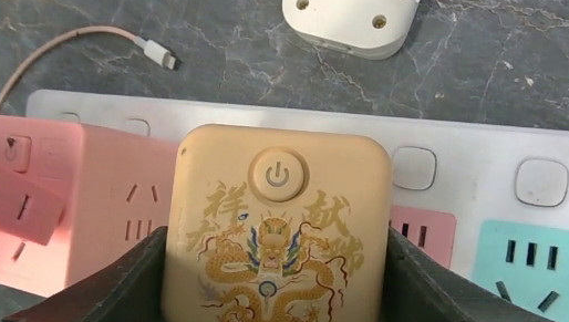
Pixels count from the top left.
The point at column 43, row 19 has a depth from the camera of 29.2 centimetres.
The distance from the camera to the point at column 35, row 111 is 24.6 centimetres.
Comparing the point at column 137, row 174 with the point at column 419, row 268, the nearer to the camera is the point at column 419, row 268.
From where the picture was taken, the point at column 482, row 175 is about 16.5 centimetres away.
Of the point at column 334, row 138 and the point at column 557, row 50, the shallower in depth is the point at column 334, row 138.
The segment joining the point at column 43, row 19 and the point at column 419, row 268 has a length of 27.9 centimetres.
